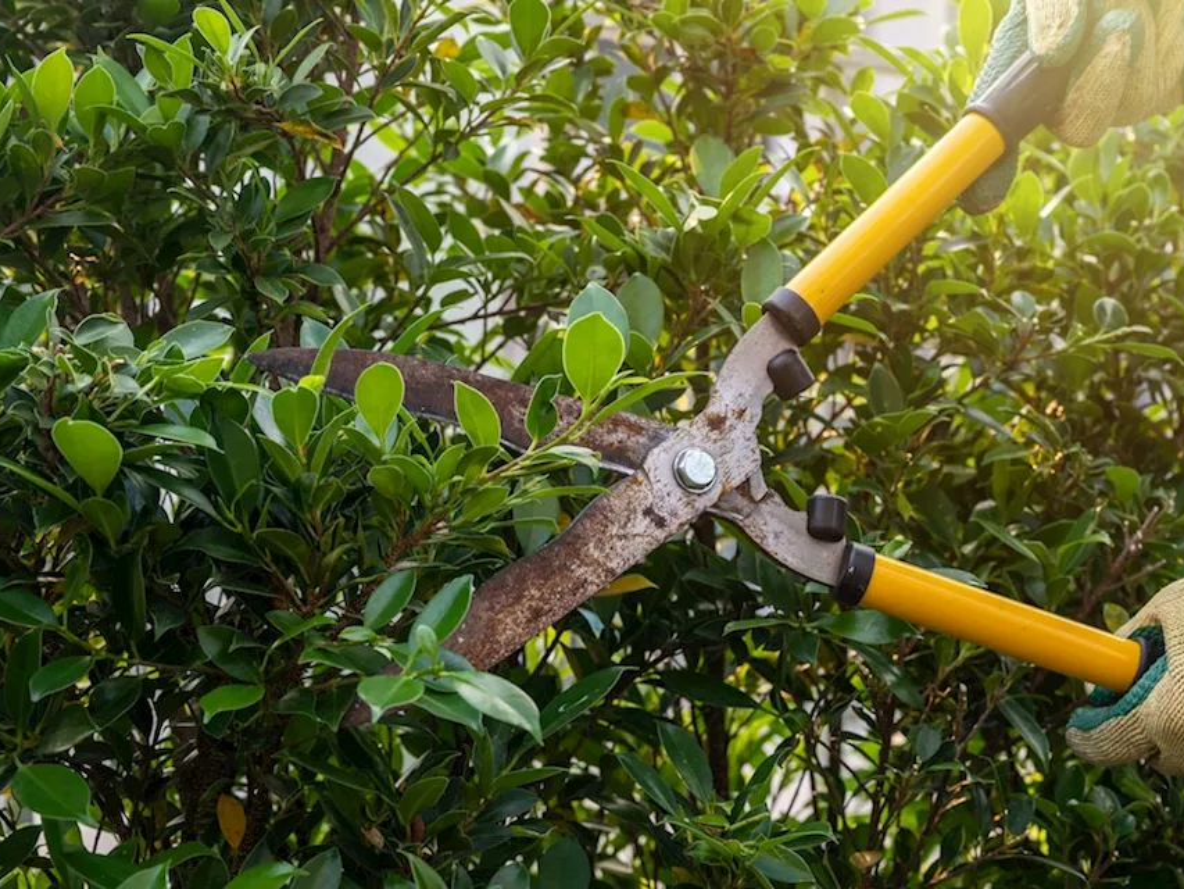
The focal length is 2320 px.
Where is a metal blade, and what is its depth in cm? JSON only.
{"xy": [501, 395], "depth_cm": 101.5}
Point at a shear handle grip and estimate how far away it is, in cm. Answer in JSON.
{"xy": [1022, 629], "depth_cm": 106.1}
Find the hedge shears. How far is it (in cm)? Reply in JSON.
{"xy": [729, 449], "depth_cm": 103.5}
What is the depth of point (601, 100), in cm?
132.8
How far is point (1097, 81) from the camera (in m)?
1.131
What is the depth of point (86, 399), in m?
0.890
